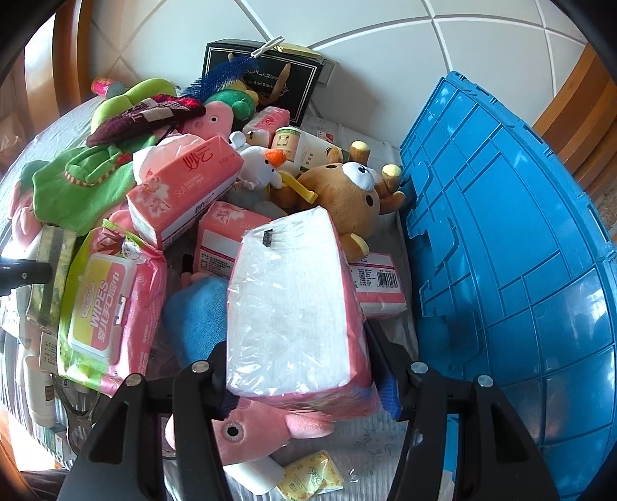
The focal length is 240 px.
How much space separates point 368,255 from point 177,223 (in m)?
0.237

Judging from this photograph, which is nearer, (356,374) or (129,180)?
(356,374)

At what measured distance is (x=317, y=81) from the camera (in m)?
0.509

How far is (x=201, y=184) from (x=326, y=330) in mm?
181

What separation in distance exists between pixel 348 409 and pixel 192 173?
8.51 inches

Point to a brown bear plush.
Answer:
(347, 196)

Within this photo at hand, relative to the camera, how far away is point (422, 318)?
1.024 feet

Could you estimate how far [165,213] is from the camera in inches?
6.58

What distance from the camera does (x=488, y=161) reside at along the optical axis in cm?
18.5

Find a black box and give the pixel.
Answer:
(266,84)

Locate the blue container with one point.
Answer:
[521,250]

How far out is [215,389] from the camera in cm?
7.0

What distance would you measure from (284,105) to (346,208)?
1.260 feet

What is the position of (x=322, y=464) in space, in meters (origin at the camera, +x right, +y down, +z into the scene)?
(0.016, 0.225, 0.190)

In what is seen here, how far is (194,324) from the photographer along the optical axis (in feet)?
0.577

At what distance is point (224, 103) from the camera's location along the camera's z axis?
322 millimetres

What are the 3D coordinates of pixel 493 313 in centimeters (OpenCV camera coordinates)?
(16.7, 4.7, 16.3)

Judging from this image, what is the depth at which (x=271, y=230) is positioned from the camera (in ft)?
0.390

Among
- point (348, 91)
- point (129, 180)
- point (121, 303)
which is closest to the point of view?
point (121, 303)

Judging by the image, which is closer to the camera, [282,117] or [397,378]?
[397,378]
